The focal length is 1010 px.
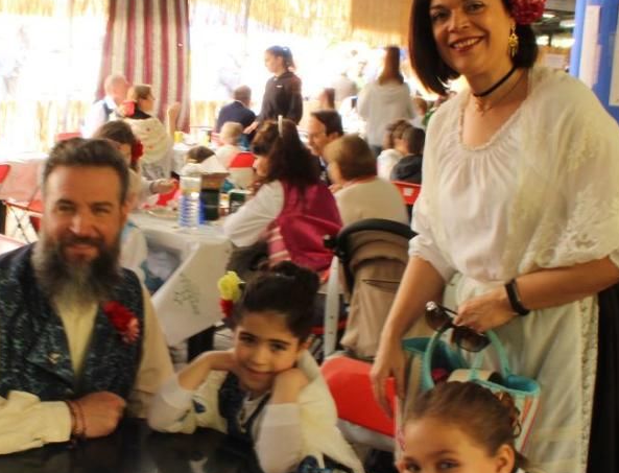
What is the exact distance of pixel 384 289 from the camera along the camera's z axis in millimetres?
3858

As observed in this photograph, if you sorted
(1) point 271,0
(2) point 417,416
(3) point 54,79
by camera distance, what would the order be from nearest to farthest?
(2) point 417,416 → (3) point 54,79 → (1) point 271,0

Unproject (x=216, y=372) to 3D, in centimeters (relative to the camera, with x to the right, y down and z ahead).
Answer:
(-20, 29, 219)

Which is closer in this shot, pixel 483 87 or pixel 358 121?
pixel 483 87

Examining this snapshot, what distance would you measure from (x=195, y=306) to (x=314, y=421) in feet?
9.05

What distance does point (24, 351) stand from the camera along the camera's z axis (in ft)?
6.72

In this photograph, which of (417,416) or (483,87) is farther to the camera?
(483,87)

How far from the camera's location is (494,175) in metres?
2.08

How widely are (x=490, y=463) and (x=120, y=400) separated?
79 centimetres

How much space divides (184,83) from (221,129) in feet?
7.26

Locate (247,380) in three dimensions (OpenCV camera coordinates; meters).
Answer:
(-0.13, 0.31, 2.15)

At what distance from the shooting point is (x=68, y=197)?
6.99ft

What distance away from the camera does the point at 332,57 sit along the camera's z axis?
15.2 m

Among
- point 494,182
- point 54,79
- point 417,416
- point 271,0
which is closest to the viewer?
point 417,416

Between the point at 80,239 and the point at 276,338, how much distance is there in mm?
457

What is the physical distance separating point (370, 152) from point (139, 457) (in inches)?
126

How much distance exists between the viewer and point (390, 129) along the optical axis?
796 cm

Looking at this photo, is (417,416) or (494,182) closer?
(417,416)

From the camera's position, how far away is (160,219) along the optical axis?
17.4 ft

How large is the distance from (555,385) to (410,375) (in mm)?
328

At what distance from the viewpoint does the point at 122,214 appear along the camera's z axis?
2.23m

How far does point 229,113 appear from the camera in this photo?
10083 mm

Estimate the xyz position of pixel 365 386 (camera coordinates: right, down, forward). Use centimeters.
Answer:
(15, 39, 262)
